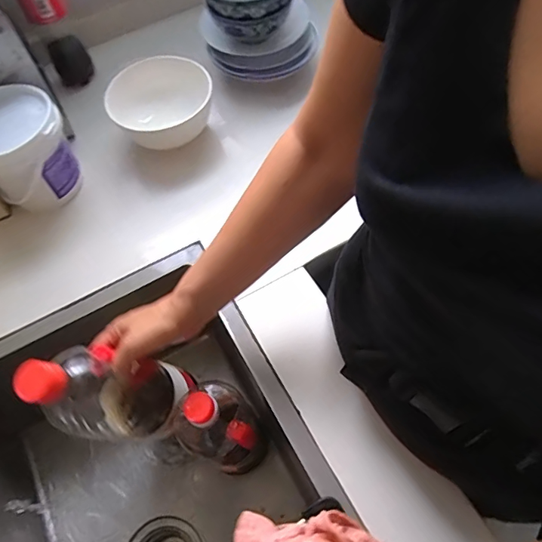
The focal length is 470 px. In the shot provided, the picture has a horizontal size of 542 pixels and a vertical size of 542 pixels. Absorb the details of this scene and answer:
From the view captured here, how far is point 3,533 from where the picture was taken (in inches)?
24.83

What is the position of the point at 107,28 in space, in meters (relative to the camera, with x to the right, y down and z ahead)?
(-0.286, -0.425, 0.815)

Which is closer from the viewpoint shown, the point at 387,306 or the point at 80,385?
the point at 387,306

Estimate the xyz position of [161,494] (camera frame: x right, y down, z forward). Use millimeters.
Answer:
(-156, 317, 662)

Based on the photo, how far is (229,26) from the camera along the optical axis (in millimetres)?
657

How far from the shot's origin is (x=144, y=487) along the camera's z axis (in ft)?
2.184

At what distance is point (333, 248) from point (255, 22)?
13.57 inches

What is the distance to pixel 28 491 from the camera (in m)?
0.666

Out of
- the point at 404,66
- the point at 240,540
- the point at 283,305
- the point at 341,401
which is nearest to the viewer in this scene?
the point at 404,66

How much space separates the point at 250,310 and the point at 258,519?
0.876 ft

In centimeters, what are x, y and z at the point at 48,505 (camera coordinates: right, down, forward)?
(-31.2, 32.9, 65.3)

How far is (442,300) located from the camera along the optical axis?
0.264 meters

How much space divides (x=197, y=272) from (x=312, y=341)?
6.85 inches

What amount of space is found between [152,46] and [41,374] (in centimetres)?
68.0

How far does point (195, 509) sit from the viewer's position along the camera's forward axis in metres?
0.647

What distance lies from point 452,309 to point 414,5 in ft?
0.508

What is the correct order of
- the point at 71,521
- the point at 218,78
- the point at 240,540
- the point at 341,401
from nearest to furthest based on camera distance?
the point at 240,540, the point at 341,401, the point at 71,521, the point at 218,78

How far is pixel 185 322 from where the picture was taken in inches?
18.15

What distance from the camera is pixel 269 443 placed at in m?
0.674

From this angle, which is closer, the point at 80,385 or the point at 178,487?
the point at 80,385

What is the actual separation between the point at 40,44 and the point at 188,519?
0.792 metres

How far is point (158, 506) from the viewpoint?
2.150ft

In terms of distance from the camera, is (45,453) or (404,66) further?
(45,453)
